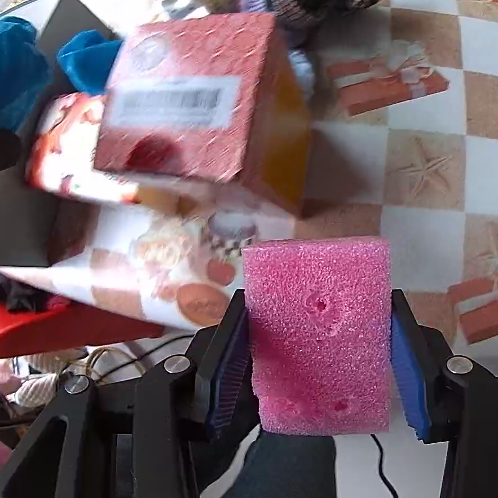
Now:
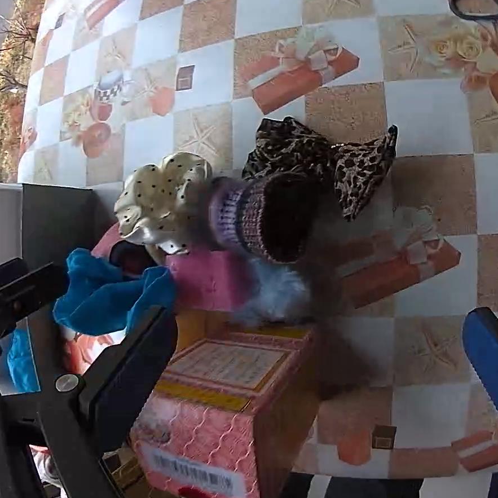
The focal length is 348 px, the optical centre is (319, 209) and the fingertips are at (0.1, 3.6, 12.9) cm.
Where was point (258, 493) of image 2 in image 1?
[248, 115]
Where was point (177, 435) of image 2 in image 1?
[178, 48]
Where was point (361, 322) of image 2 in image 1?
[354, 129]
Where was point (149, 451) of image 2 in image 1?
[123, 92]
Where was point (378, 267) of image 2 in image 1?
[374, 82]
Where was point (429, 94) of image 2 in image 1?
out of view
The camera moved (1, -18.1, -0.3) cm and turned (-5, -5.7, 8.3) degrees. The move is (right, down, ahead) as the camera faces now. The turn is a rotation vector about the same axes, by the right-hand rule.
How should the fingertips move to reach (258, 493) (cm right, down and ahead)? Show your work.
Match in image 1: (248, 115)
Lens distortion: too large to triangulate
Depth ≈ 12.3 cm
Right of the camera ≈ -2.9 cm
Down from the camera ≈ 13.5 cm
Offset = (right, down, depth) - fingertips = (-2.9, 13.5, 12.3) - (0.1, 3.6, 12.9) = (-3.0, 9.9, -0.6) cm
Is that point where the fingertips would close? no
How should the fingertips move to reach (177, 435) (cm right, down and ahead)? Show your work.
Match in image 1: (178, 48)
Lens distortion: too large to triangulate
Depth ≈ 13.3 cm
Right of the camera ≈ -6.9 cm
Down from the camera ≈ 11.0 cm
Offset = (right, down, depth) - fingertips = (-6.9, 11.0, 13.3) - (0.1, 3.6, 12.9) = (-7.0, 7.4, 0.4) cm
Is that point where the fingertips would close? no
